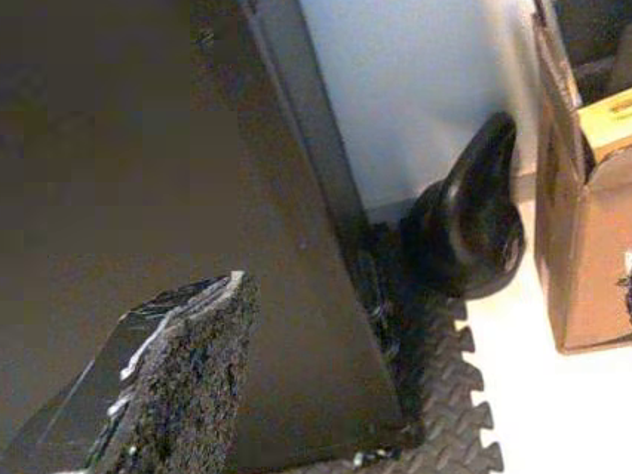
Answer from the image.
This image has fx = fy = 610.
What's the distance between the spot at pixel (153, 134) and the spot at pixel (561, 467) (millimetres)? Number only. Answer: 604
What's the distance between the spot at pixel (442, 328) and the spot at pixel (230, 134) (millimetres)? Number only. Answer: 565
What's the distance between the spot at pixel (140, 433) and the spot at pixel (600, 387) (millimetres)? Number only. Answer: 781
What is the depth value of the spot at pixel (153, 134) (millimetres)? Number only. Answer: 348
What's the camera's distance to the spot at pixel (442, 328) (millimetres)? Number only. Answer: 833
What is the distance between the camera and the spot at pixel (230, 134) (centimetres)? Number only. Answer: 34.9
